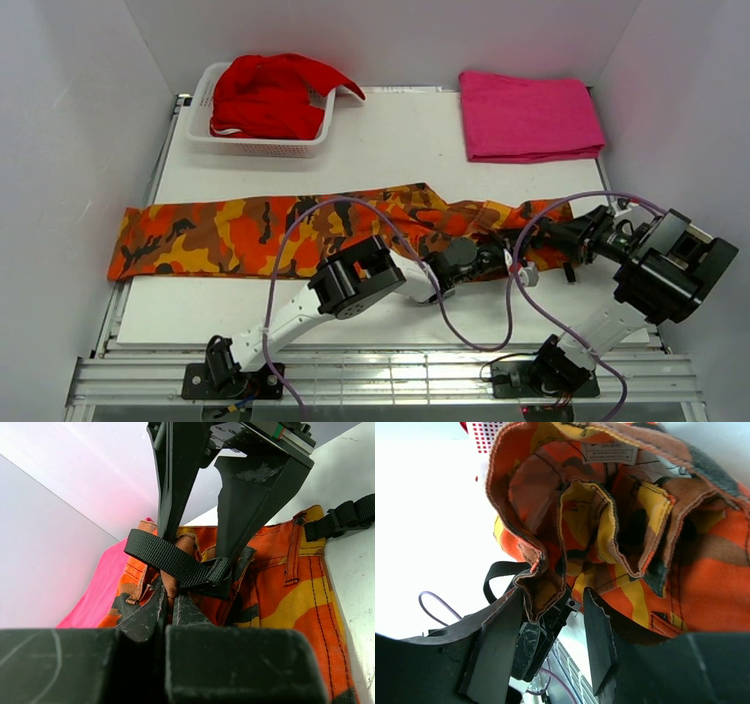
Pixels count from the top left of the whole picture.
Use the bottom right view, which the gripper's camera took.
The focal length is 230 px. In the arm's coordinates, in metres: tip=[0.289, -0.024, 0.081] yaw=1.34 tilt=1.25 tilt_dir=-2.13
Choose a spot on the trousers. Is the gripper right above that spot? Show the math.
Trousers: at (703, 574)
Going straight down, the gripper lands at: (637, 574)
Offset right in the picture ≈ 0.050 m
Offset up in the picture ≈ 0.032 m
Picture right, in the arm's axes = (cos(yaw), sin(yaw)) = (cos(1.34), sin(1.34)) = (0.229, 0.973)
Picture up, in the arm's axes = (-sin(yaw), cos(yaw)) = (-0.973, 0.229)
Move = offset right · picture right + offset up · picture up = 0.050 · (0.229, 0.973) + 0.032 · (-0.973, 0.229) = (-0.020, 0.056) m
New position = tip + move = (0.289, -0.024) + (-0.020, 0.056) = (0.269, 0.032) m
Length of the move = √((-0.020)² + 0.056²) = 0.059 m
Lined up (within 0.02 m)? 0.059 ≥ 0.02, so no
